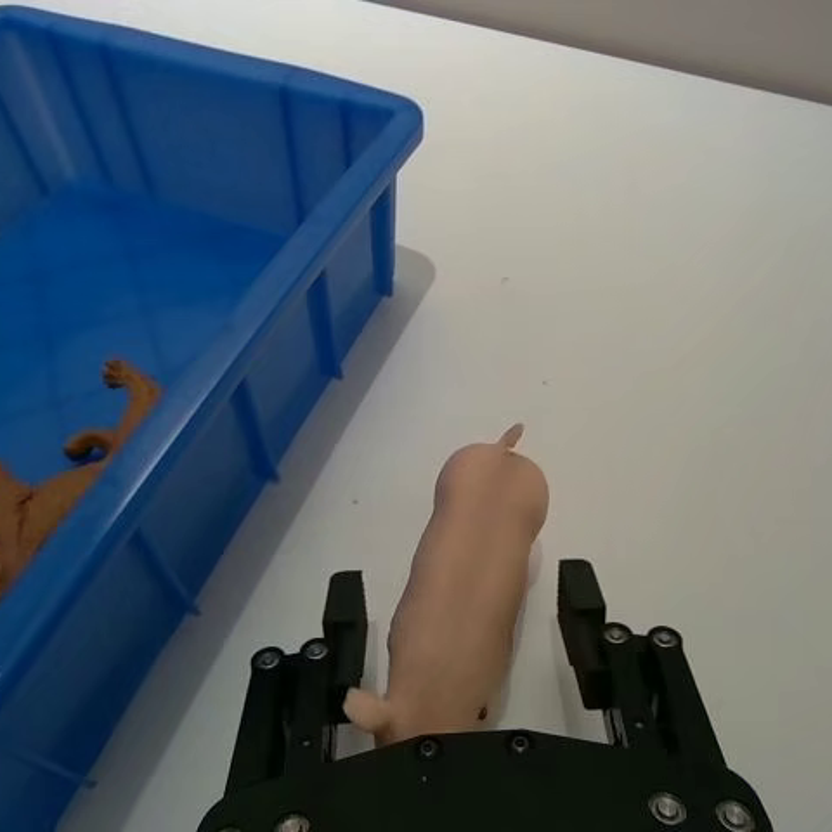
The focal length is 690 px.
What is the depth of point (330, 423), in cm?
25.1
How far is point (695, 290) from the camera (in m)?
0.302
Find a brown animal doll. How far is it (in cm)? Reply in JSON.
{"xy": [451, 640], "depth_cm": 15.4}
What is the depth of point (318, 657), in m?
0.145
